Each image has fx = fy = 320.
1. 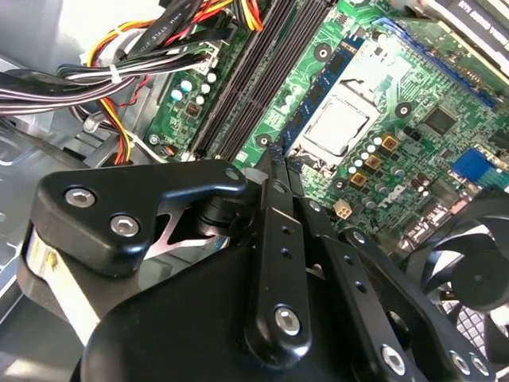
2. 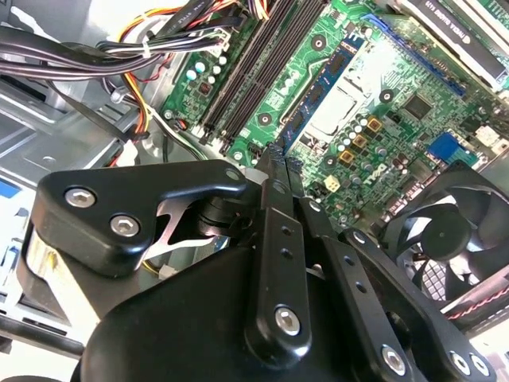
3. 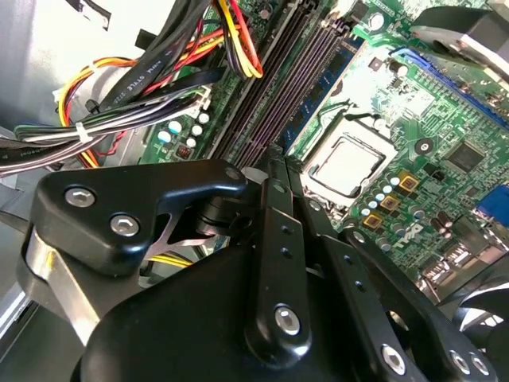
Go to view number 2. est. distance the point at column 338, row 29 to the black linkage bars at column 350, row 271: 21.5 centimetres
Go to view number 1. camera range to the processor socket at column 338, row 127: 23.2 centimetres
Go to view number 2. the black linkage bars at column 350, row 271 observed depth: 8.7 centimetres
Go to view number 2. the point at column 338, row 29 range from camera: 24.1 centimetres
